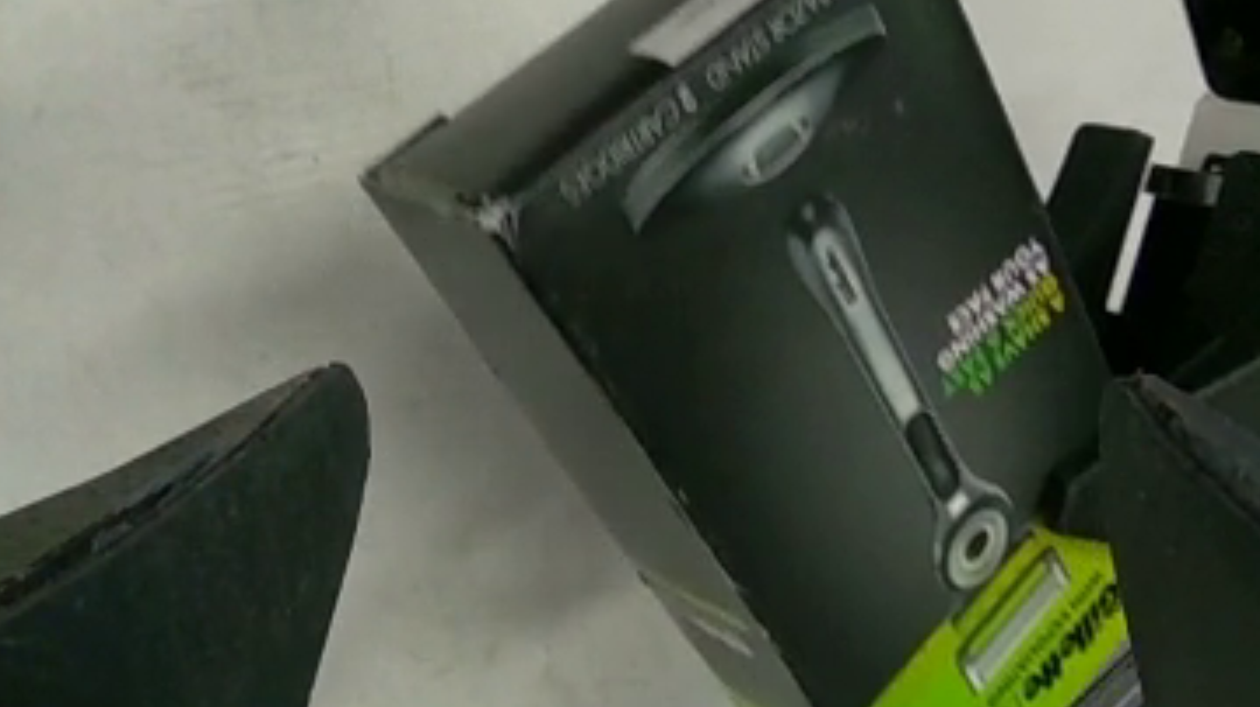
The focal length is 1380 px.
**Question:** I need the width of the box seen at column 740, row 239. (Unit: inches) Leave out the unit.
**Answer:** 4.1

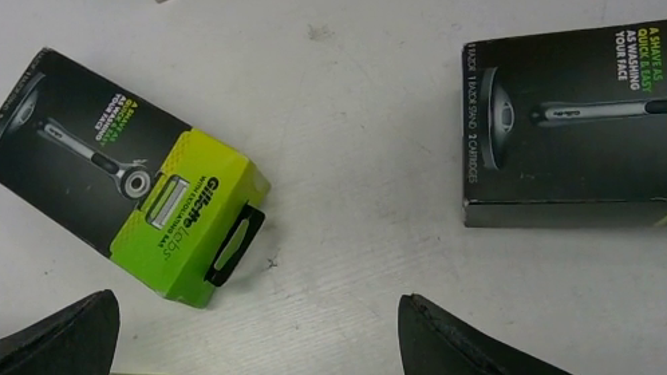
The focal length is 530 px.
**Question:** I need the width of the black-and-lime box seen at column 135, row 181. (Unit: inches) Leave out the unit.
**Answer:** 3.7

